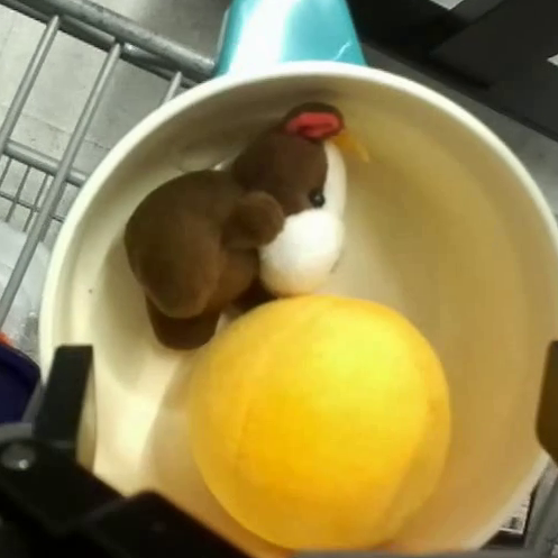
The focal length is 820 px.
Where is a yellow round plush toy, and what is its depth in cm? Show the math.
Position in the image: (322, 435)
Endpoints: (188, 426), (451, 419)
Span in pixels = √((451 - 188)² + (426 - 419)²) = 263 px
Real span ≈ 6.3 cm
Depth = focal length × real span / span in pixels = 820 × 6.3 / 263 = 19.6 cm
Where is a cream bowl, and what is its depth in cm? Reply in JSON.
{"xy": [466, 209], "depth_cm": 20.4}
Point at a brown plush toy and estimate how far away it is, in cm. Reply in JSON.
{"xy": [185, 241], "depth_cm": 19.8}
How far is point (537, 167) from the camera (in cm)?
99.2
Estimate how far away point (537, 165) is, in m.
0.992
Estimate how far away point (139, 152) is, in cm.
19.2
